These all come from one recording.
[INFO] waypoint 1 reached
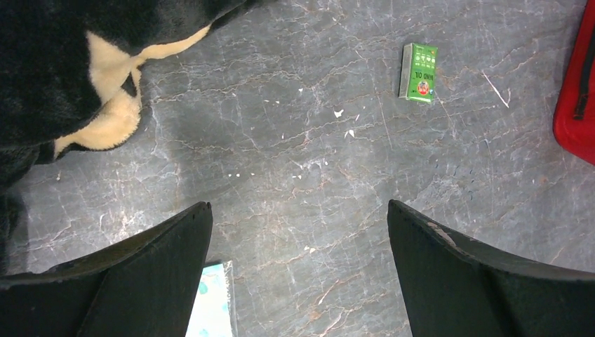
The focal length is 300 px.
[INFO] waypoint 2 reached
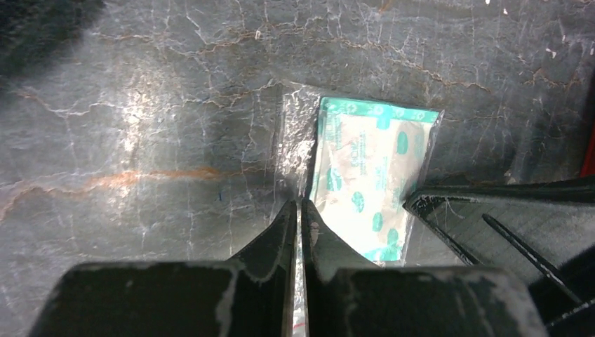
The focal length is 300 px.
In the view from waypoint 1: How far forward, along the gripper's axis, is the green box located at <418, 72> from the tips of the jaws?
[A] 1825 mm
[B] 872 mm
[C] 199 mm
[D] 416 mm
C
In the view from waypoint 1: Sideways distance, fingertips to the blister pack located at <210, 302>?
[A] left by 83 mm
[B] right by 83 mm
A
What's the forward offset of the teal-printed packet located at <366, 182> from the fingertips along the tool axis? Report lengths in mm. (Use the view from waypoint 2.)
17 mm.
